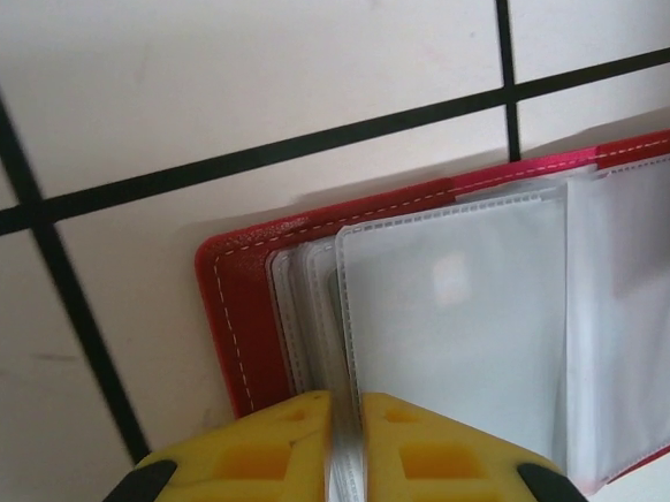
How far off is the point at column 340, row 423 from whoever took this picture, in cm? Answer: 9.8 centimeters
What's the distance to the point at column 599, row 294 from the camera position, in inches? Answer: 4.9 inches
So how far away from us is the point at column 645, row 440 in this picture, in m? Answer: 0.146 meters
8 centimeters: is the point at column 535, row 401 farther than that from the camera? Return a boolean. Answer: true
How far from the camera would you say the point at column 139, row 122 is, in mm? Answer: 77 millimeters
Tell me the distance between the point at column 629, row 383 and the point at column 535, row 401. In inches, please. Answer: 1.6 inches
